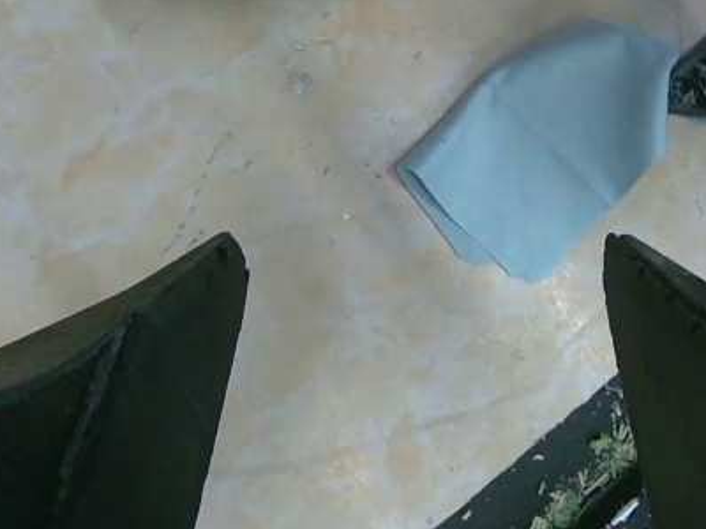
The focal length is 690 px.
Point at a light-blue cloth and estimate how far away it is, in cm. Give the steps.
Pixel: (555, 136)
Edge pixels: (451, 243), (651, 38)
Apparent size = sqrt((651 - 451)**2 + (243 - 38)**2) = 286 px
Real size ~ 11.5 cm
Distance from the camera = focal length * real size / apparent size = 690 * 11.5 / 286 = 27.7 cm
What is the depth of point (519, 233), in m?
0.272
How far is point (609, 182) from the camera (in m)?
0.280
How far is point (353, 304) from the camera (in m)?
0.254
